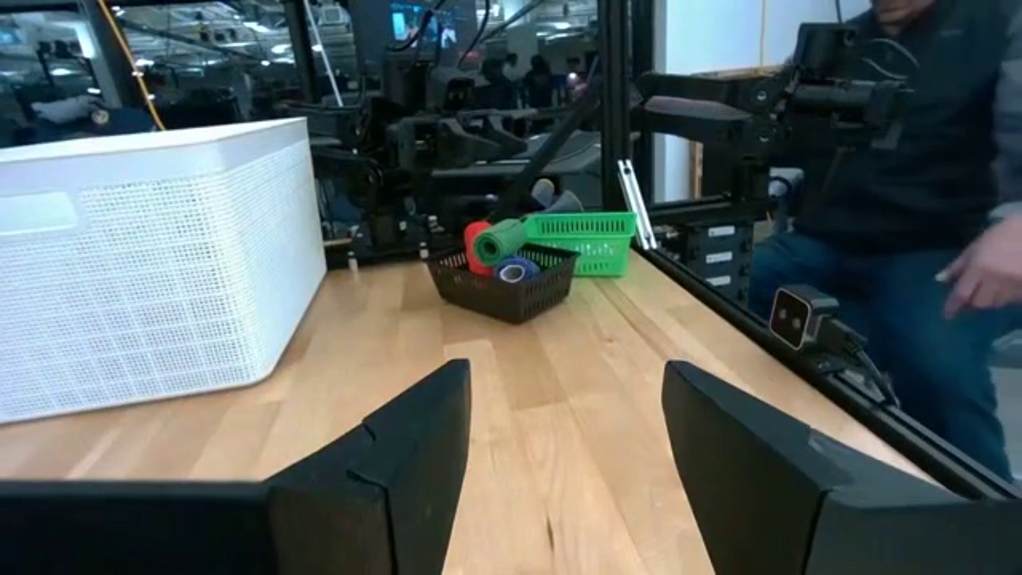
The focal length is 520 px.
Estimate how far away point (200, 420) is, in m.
0.432
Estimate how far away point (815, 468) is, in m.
0.063
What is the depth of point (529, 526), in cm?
28.0
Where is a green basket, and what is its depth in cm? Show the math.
Location: (594, 233)
Opposite edges: (537, 244), (629, 244)
Span in pixels = 629 - 537 = 92 px
Actual span ≈ 10.7 cm
Distance from the camera = focal length * actual span / span in pixels = 520 * 10.7 / 92 = 60.5 cm
